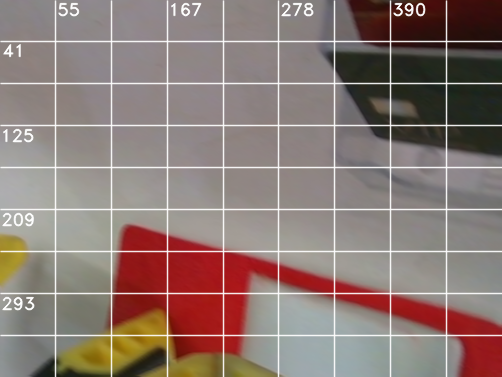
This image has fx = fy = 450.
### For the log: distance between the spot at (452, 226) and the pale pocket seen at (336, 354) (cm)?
5.8

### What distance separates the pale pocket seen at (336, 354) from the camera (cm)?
15.7

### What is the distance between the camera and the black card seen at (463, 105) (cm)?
11.0

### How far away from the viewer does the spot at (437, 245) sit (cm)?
14.3

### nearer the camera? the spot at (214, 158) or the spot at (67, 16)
spot at (214, 158)

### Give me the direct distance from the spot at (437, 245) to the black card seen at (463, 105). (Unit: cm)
4.9

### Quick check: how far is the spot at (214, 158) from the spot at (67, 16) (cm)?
12.9

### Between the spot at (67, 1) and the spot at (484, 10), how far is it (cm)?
21.5

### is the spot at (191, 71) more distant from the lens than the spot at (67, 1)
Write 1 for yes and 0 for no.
0

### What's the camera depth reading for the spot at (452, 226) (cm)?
14.1

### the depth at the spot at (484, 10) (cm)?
9.9

